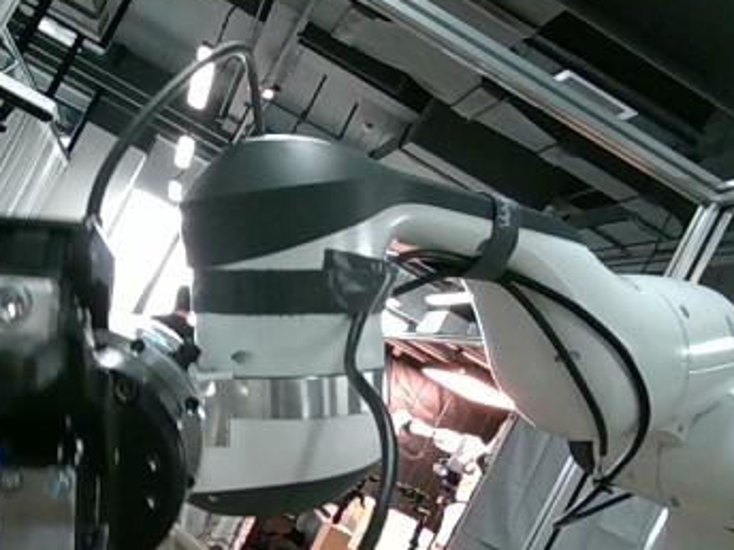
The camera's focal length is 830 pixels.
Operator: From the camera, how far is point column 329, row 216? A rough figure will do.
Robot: Point column 329, row 216 sits about 40 centimeters away.
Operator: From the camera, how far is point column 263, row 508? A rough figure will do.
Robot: Point column 263, row 508 sits about 37 centimeters away.
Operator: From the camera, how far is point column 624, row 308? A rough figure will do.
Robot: Point column 624, row 308 sits about 55 centimeters away.
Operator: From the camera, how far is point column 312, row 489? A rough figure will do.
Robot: Point column 312, row 489 sits about 38 centimeters away.
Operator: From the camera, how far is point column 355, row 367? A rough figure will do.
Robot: Point column 355, row 367 sits about 39 centimeters away.
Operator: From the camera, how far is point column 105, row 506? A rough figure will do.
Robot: Point column 105, row 506 sits about 22 centimeters away.
